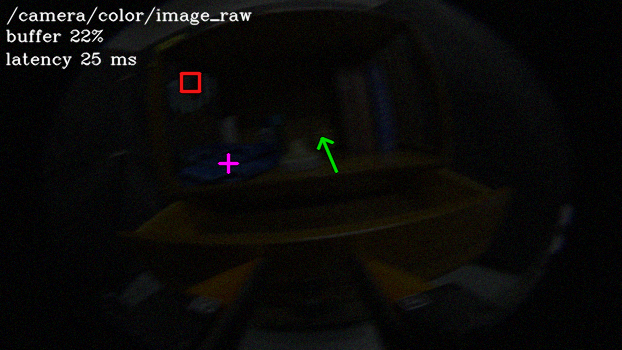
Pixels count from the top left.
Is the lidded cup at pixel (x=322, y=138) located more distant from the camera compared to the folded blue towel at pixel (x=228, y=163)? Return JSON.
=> {"result": true}
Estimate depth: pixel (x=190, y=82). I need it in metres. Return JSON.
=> {"result_m": 0.343}
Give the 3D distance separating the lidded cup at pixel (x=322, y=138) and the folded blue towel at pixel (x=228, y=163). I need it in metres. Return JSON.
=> {"result_m": 0.281}
